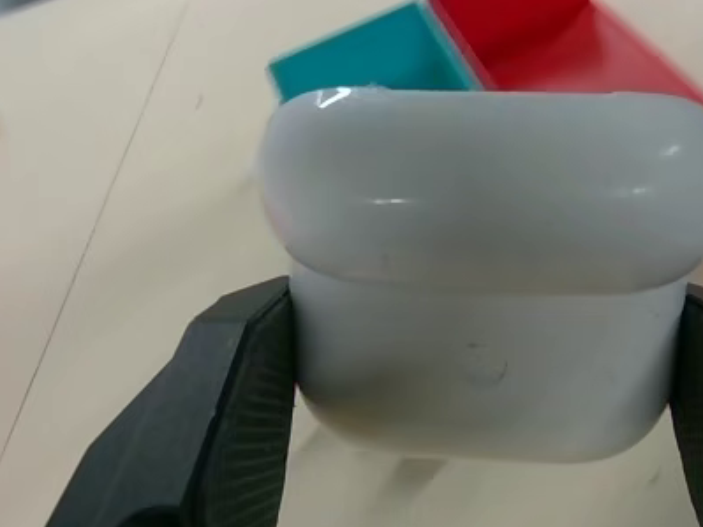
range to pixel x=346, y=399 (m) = 0.092
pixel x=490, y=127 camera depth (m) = 0.079
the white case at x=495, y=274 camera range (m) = 0.078
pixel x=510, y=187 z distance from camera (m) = 0.076
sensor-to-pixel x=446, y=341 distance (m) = 0.086
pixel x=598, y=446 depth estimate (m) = 0.086
